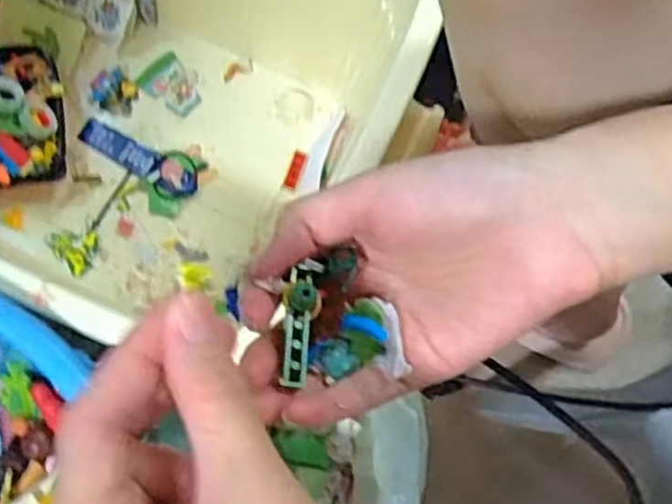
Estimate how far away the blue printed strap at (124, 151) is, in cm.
75.3
